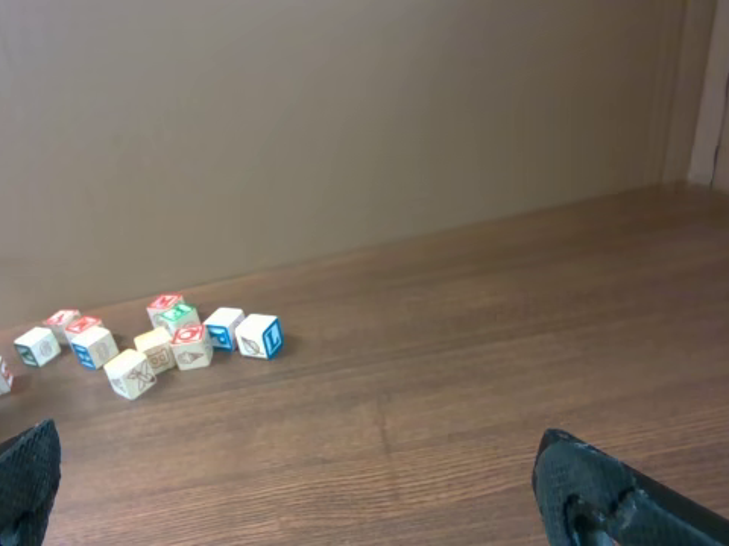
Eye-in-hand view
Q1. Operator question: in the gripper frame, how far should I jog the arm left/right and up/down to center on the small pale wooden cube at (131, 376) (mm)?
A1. To line the gripper up with the small pale wooden cube at (131, 376) in its own frame, it should move 150 mm to the left and 197 mm down.

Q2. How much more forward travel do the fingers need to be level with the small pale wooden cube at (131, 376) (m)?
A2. Ignoring sideways offset, the small pale wooden cube at (131, 376) is ahead of the fingertips along the gripper's pointing direction by 0.287 m.

